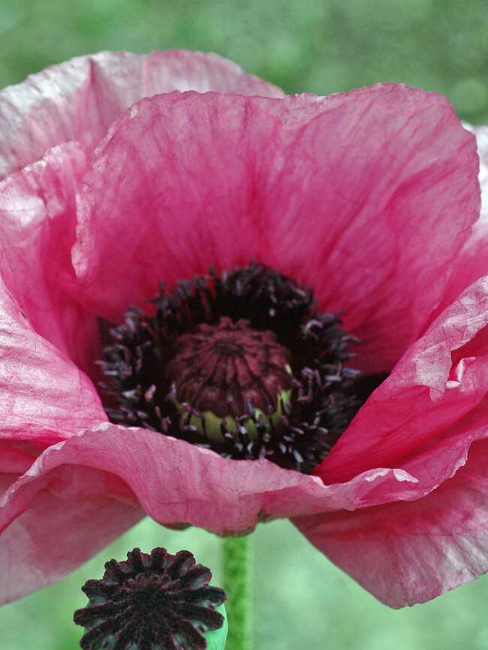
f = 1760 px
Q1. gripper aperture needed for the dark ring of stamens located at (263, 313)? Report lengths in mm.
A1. 50 mm

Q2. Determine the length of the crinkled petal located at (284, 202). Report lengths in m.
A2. 0.076 m

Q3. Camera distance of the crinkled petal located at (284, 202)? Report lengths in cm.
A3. 34.8 cm

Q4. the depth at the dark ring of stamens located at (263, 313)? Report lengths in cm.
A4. 36.8 cm

